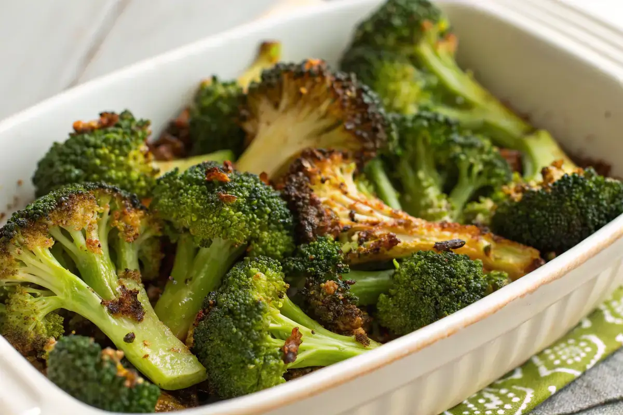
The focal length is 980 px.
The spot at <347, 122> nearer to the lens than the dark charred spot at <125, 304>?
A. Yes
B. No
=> B.
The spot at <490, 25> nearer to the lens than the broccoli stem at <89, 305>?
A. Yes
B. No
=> B.
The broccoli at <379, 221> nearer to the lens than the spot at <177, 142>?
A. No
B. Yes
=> B.
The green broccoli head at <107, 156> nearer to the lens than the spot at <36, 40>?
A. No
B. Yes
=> B.
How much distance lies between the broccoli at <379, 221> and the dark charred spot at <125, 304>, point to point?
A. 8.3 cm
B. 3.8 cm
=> A.
